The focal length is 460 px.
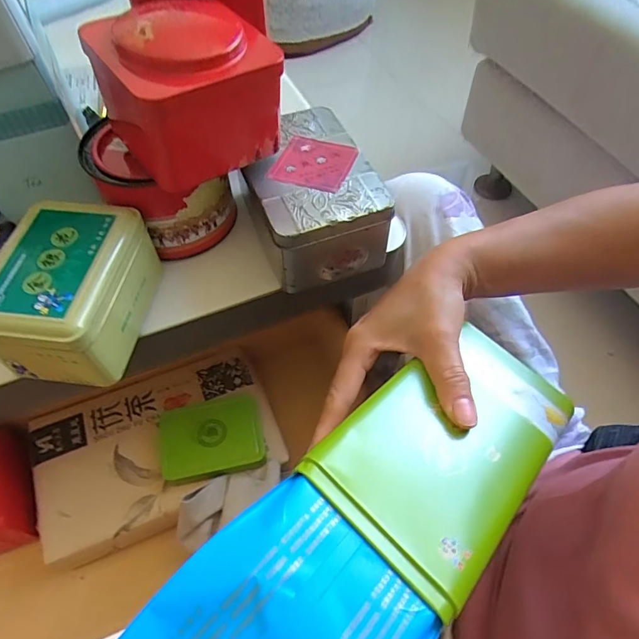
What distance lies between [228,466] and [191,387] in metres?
0.103

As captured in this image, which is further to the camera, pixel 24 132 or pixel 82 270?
pixel 24 132

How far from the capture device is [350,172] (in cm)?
32.7

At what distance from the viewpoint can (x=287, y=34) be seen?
4.212ft

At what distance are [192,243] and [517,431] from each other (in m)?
0.263

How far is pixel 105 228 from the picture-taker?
299 millimetres

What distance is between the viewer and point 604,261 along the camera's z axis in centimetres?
33.0

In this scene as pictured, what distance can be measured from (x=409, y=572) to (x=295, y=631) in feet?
0.182

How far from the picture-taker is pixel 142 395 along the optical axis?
18.67 inches

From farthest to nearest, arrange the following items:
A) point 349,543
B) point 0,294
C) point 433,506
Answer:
1. point 0,294
2. point 433,506
3. point 349,543

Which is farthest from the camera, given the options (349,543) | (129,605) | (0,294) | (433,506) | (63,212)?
(129,605)

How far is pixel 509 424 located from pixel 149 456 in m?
0.335

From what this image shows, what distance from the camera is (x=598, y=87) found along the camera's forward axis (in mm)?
706

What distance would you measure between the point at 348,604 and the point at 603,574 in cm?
14.2

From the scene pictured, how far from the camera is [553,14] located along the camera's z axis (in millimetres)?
790

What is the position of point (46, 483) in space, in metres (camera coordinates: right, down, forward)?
(-0.257, 0.155, 0.419)

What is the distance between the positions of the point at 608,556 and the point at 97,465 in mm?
410

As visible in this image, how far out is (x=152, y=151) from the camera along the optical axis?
285mm

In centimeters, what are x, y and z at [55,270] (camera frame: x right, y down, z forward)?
(-16.2, -3.0, 27.9)

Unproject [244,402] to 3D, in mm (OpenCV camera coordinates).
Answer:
(-77, 85, 463)

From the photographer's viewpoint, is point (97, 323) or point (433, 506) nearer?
point (433, 506)

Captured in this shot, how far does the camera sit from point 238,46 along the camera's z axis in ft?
0.908
